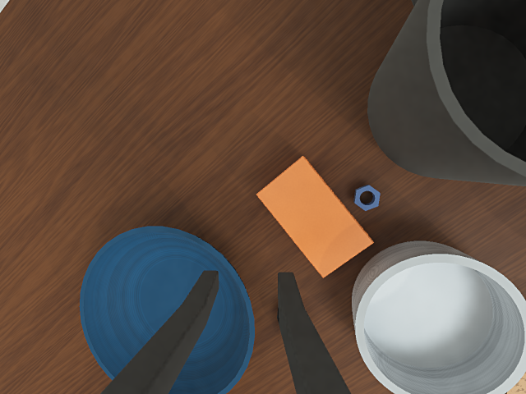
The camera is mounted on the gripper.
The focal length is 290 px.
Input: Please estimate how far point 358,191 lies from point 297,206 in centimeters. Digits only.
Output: 3.6
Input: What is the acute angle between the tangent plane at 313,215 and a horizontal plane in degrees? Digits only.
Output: 0
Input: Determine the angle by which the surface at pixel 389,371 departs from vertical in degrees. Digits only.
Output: 2
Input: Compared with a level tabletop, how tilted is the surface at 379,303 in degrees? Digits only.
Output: 0
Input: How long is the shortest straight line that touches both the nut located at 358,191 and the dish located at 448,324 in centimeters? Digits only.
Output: 2.6
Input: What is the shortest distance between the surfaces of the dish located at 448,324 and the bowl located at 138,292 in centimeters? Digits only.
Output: 5.4
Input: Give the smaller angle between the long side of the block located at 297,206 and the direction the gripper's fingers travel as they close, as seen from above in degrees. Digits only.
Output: 50
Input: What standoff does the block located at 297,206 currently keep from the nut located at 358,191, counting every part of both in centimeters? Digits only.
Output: 0.5
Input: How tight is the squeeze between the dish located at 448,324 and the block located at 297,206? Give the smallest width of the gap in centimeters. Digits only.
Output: 1.1
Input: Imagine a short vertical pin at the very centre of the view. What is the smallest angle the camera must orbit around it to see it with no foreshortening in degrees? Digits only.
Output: 77
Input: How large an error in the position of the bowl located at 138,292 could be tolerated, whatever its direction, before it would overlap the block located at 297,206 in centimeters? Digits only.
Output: 3.5
